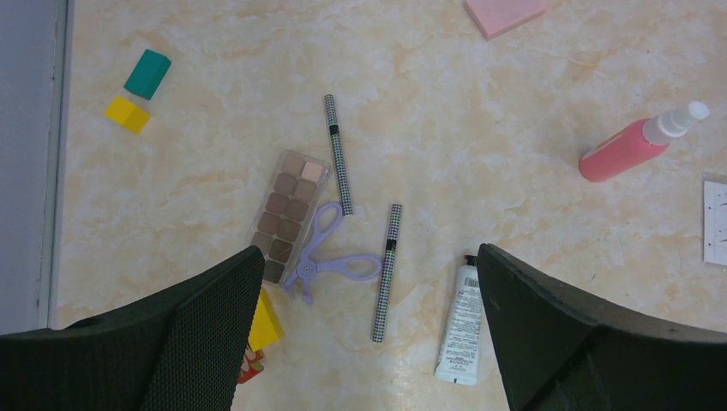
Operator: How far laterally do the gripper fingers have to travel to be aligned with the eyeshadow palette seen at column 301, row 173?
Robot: 0.069 m to the left
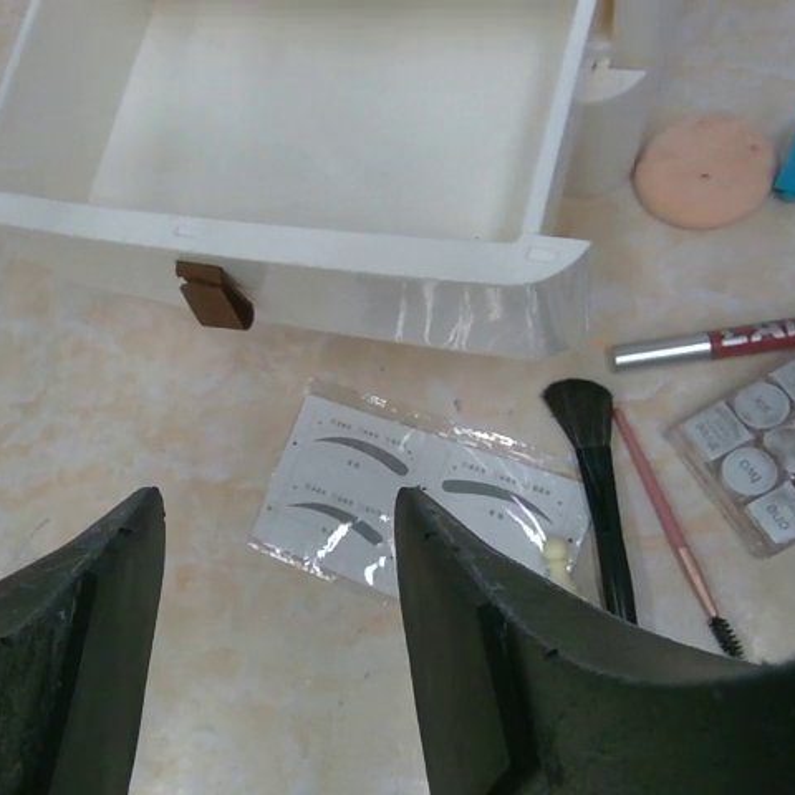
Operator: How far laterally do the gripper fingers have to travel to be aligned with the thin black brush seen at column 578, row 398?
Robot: 0.132 m to the right
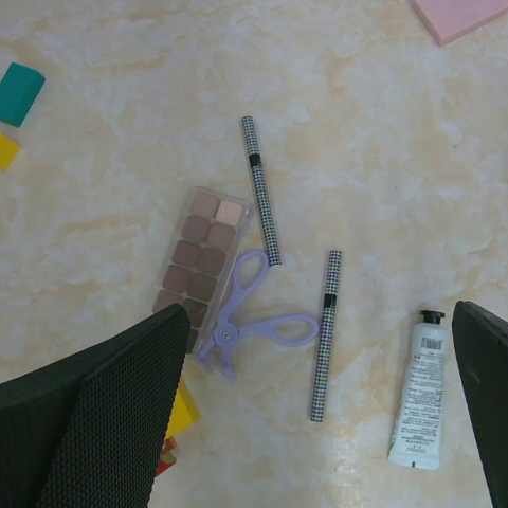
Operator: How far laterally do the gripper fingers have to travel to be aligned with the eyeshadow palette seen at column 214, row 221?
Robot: 0.085 m to the left
